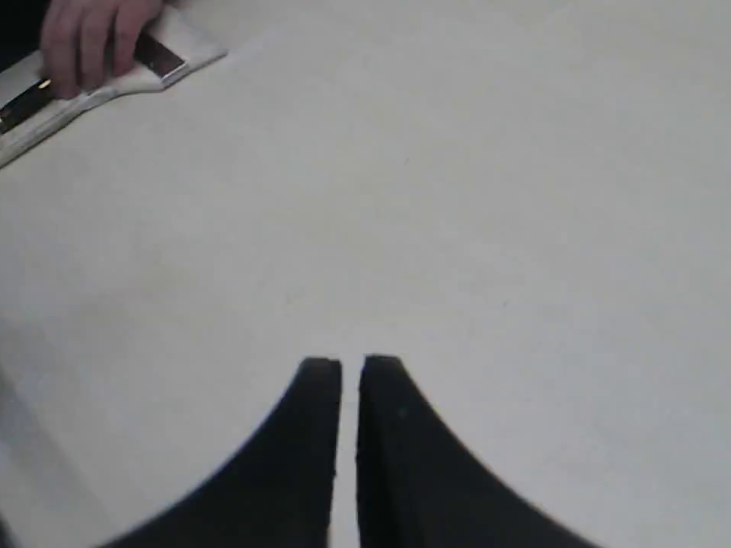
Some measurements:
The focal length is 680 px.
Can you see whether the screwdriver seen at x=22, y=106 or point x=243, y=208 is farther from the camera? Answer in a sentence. That's the screwdriver seen at x=22, y=106.
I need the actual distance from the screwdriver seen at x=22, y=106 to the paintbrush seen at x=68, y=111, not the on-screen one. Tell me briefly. ~1.7in
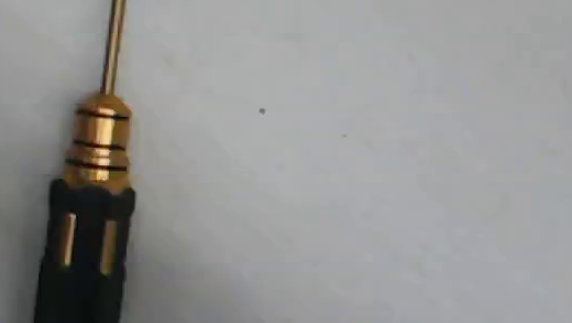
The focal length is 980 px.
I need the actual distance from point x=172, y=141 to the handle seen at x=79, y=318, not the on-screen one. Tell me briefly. ~1.8in
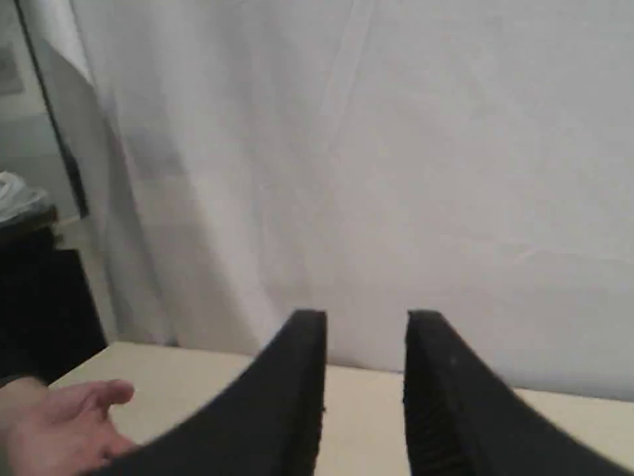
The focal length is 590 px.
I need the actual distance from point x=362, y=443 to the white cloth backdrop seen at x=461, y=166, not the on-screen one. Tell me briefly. ~13.6in
